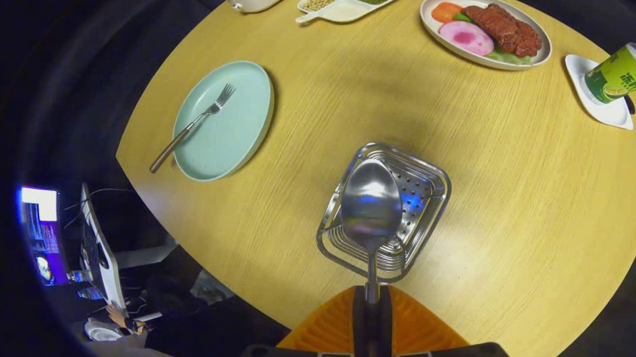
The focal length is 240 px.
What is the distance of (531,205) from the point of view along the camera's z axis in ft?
0.616

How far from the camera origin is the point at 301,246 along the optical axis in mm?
283

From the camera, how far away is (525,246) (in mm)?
183

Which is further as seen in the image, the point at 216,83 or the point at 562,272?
the point at 216,83

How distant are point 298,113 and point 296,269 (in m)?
0.228

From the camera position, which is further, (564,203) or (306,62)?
(306,62)

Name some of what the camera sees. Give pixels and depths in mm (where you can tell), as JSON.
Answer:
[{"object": "silver metal fork", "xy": [184, 132], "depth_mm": 345}, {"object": "shiny metal spoon", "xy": [370, 204]}, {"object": "square silver wire cutlery holder", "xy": [413, 216]}, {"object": "green can", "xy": [623, 73]}, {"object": "pale green round plate", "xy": [243, 120], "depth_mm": 332}, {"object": "round yellow wooden table", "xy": [524, 216], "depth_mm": 190}]

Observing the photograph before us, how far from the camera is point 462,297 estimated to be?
0.664ft

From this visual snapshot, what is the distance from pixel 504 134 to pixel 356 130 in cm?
17.6

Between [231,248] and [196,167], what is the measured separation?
0.155 meters

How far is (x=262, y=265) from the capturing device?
303mm

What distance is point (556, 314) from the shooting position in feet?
0.458

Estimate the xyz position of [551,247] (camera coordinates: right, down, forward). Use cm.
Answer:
(26.4, 9.0, 16.8)

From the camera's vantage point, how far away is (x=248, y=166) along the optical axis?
1.070ft

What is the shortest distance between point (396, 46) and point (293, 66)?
5.89 inches

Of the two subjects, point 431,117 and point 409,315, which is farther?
point 431,117

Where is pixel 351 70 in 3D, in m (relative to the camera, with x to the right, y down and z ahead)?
(0.035, -0.166, 0.289)

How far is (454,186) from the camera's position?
22.6 cm
